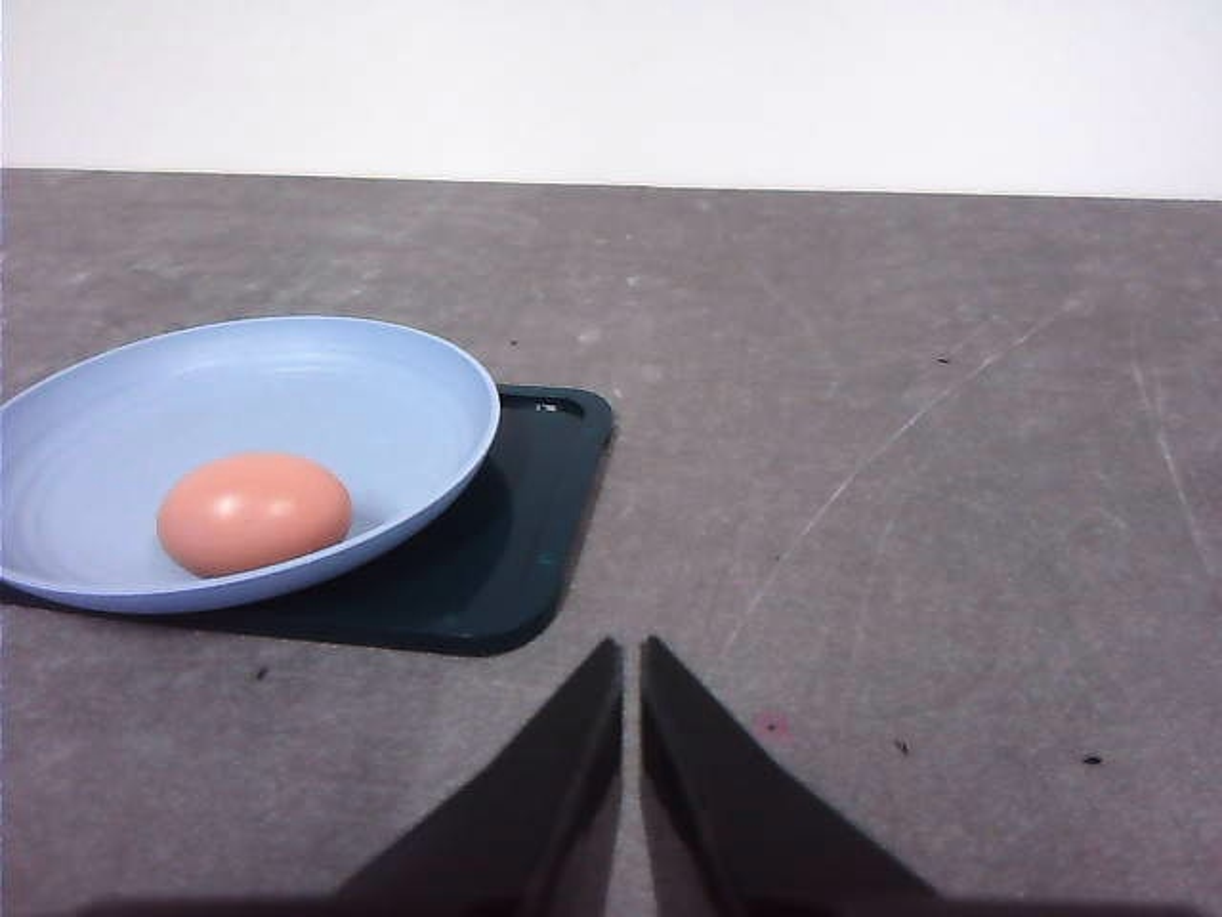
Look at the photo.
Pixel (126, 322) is 0.0 cm above the tabletop.
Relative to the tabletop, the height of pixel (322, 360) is 1.9 cm.
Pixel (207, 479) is 4.6 cm above the tabletop.
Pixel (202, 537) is 3.6 cm above the tabletop.
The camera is 20.9 cm above the tabletop.
